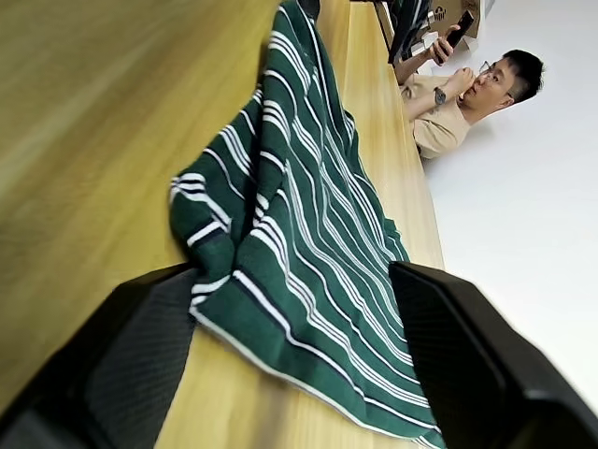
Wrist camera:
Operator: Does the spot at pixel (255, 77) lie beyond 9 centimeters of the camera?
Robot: Yep
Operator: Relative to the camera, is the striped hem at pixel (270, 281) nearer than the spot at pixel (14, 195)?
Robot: Nope
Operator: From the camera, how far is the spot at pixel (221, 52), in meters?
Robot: Maybe 0.149 meters.
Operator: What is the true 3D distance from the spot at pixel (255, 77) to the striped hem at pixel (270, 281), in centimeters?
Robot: 12.6 centimeters
